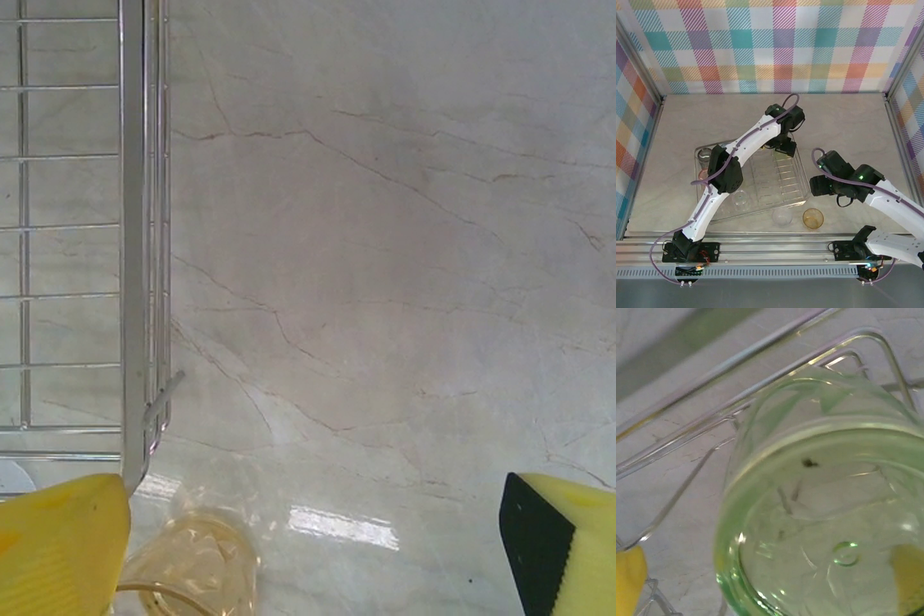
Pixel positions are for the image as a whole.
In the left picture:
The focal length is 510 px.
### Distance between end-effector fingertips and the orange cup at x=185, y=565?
12.1 cm

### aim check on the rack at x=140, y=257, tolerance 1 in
no

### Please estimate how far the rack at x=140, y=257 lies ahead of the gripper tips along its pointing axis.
5.3 cm

